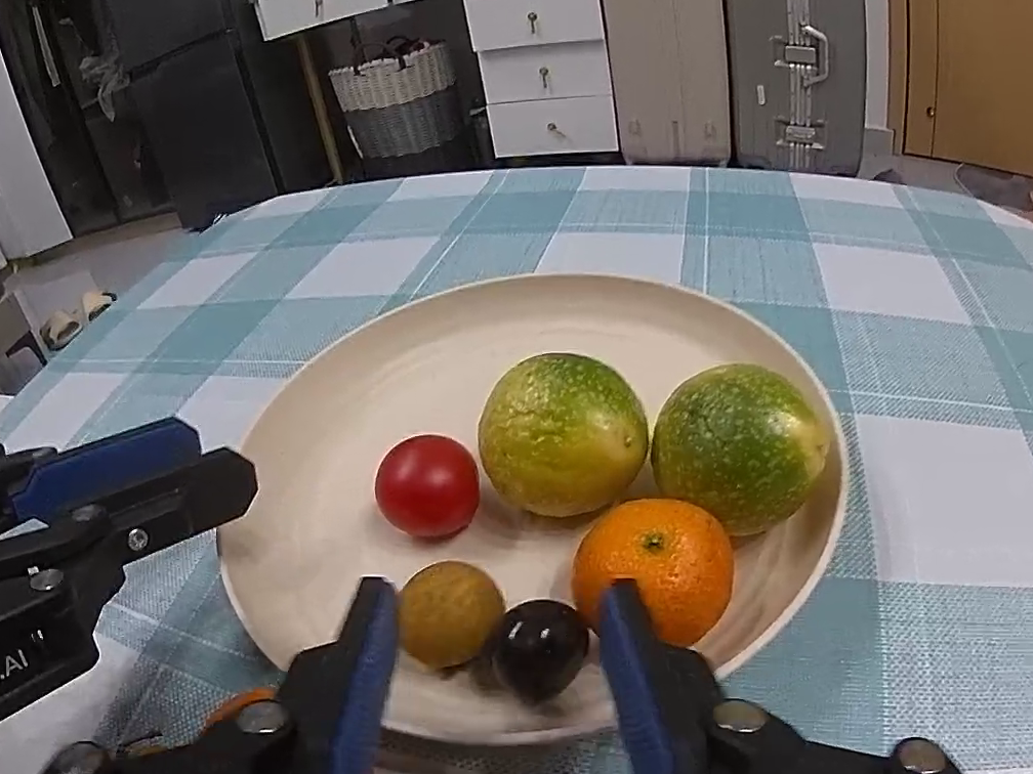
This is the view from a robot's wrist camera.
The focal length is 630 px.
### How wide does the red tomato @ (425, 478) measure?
3.2 cm.

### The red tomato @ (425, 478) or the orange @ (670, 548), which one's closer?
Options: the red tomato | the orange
the orange

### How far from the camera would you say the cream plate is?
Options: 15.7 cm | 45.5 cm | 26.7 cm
26.7 cm

